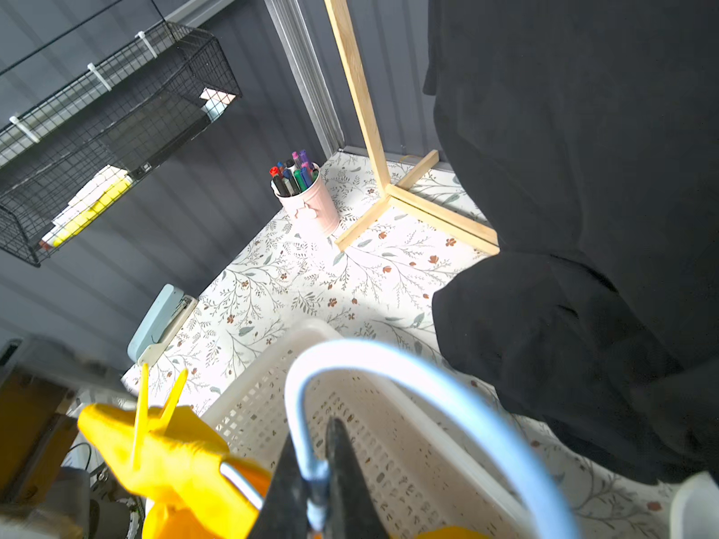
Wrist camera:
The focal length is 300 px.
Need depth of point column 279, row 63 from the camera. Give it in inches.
24.7 inches
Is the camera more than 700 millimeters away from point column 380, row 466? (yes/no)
No
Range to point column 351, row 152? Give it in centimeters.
77.2 centimeters
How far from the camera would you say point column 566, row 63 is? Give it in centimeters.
21.3 centimeters
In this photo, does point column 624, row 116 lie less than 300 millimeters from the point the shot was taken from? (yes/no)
Yes
